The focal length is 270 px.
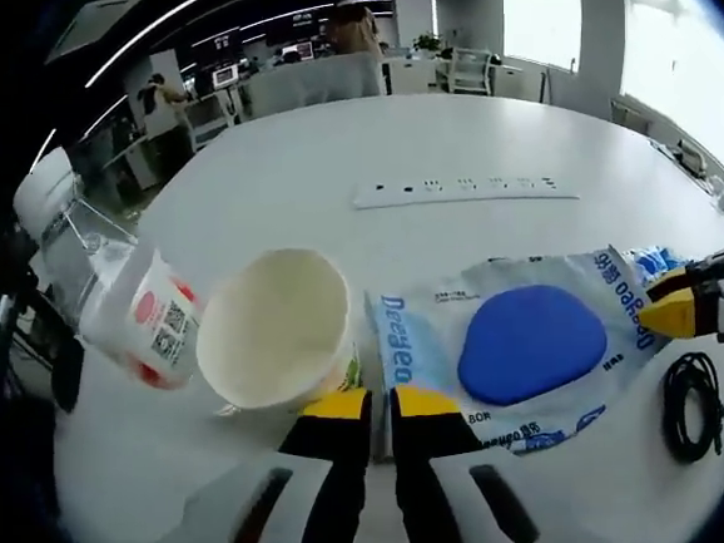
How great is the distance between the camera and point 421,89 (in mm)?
2324

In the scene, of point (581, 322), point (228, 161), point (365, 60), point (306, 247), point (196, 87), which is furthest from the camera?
point (196, 87)

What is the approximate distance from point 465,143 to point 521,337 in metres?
0.34

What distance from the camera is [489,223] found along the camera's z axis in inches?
9.13

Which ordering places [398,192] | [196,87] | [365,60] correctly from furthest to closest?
[196,87]
[365,60]
[398,192]

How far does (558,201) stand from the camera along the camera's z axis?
246 mm

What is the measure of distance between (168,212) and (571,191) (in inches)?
24.55

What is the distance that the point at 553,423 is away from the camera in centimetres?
10.4

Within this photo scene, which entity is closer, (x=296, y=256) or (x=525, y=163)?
(x=296, y=256)

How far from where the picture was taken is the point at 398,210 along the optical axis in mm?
261

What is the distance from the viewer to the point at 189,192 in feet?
1.29

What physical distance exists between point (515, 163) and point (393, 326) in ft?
1.03

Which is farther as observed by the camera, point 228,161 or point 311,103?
point 311,103

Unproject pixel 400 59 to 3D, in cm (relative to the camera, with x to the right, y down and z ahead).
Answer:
(35.0, -221.6, 209.6)

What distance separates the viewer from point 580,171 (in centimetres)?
29.6

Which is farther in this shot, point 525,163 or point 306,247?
point 525,163

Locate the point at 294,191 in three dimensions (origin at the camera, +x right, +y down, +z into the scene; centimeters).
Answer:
(-8.5, -10.0, 31.6)

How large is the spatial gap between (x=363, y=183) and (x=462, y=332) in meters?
0.22

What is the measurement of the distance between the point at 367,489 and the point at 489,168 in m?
0.36

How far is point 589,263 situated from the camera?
162 millimetres

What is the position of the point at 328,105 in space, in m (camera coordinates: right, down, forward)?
(-0.102, -0.466, 0.642)

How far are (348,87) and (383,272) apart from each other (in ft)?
2.63

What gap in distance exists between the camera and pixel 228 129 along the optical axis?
0.69 metres
